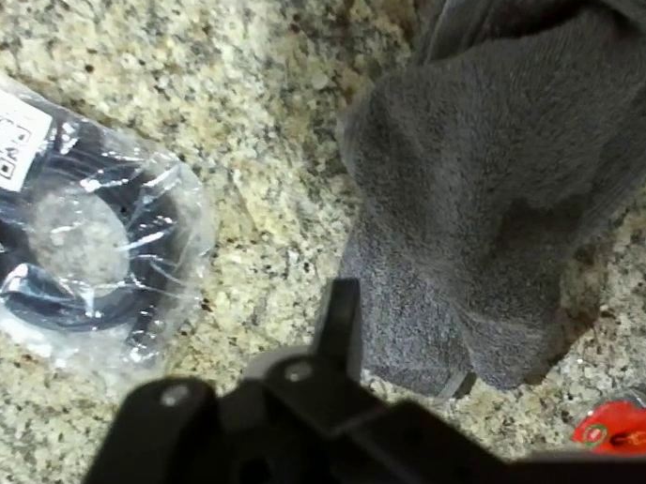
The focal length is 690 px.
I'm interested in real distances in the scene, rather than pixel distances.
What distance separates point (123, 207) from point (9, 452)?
0.843 ft

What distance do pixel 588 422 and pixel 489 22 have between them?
238 mm

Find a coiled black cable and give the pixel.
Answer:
[83, 250]

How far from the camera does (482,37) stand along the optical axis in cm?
30.7

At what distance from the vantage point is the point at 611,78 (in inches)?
10.83

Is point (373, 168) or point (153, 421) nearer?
point (153, 421)

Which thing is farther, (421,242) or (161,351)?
(161,351)

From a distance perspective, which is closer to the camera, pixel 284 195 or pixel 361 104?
pixel 361 104

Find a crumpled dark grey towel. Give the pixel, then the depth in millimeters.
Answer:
(495, 156), 285 millimeters

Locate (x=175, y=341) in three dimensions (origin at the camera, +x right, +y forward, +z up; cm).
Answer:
(-9.7, 48.1, -6.7)

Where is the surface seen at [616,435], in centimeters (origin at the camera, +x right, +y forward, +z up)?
(16.6, 37.2, -11.1)

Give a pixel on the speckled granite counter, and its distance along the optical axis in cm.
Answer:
(269, 43), 38.4 cm

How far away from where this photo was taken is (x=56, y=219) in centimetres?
43.2

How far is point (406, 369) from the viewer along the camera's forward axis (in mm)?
434

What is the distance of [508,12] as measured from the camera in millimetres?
292

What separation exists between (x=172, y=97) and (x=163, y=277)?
0.11 metres

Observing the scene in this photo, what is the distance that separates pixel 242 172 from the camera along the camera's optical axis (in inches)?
16.53

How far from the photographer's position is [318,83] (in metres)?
0.39

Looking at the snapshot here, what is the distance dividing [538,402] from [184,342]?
9.42 inches

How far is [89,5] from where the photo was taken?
0.40 m
